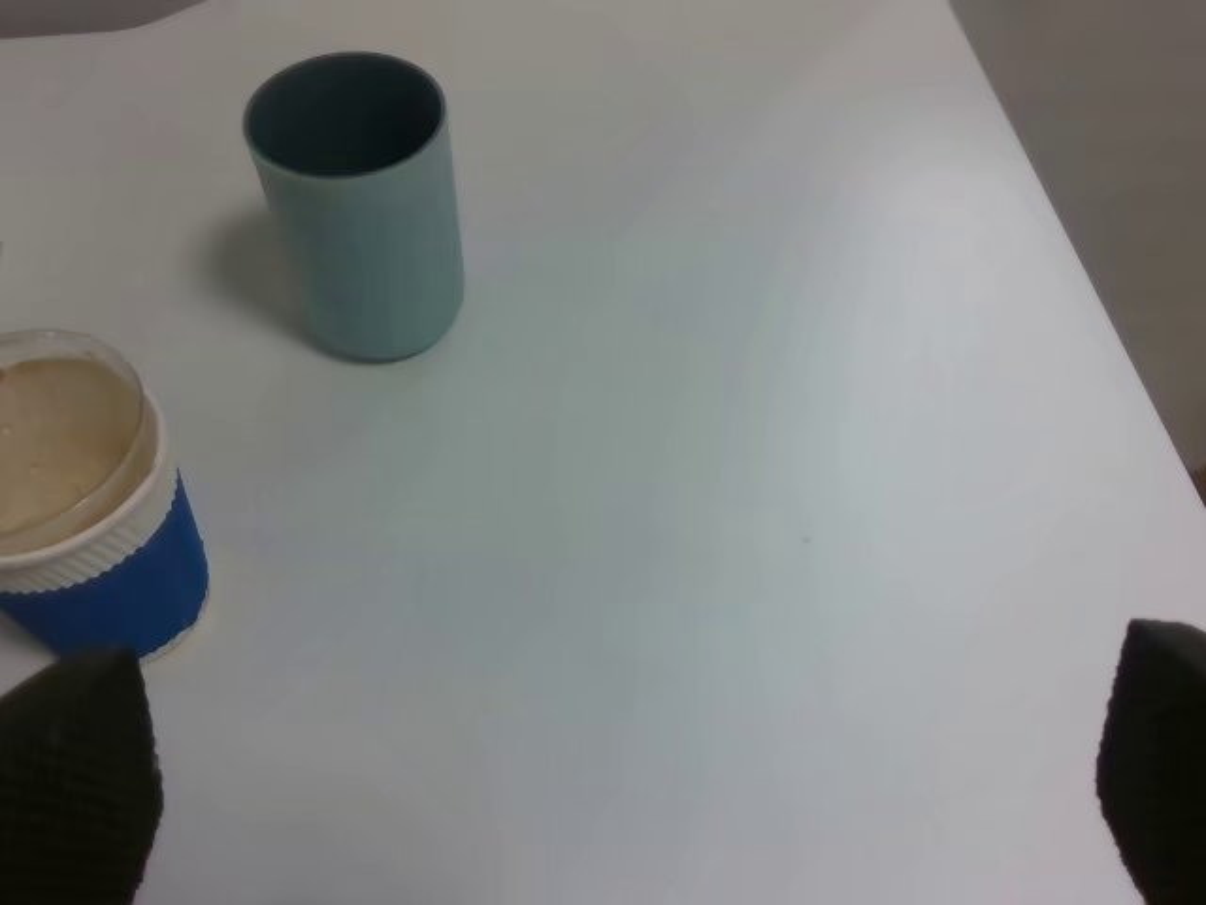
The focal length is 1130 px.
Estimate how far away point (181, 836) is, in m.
0.335
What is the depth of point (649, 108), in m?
0.559
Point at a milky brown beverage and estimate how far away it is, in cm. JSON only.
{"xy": [59, 444], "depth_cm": 32.7}
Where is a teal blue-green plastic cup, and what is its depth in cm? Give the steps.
Position in the image: (360, 204)
Edge pixels: (325, 55), (417, 352)
Size in the image = sqrt((417 - 325)^2 + (352 - 55)^2) = 311 px
Real size: about 11.3 cm
Depth = focal length * real size / size in the image = 1130 * 11.3 / 311 = 41.1 cm
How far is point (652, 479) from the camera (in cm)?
41.7
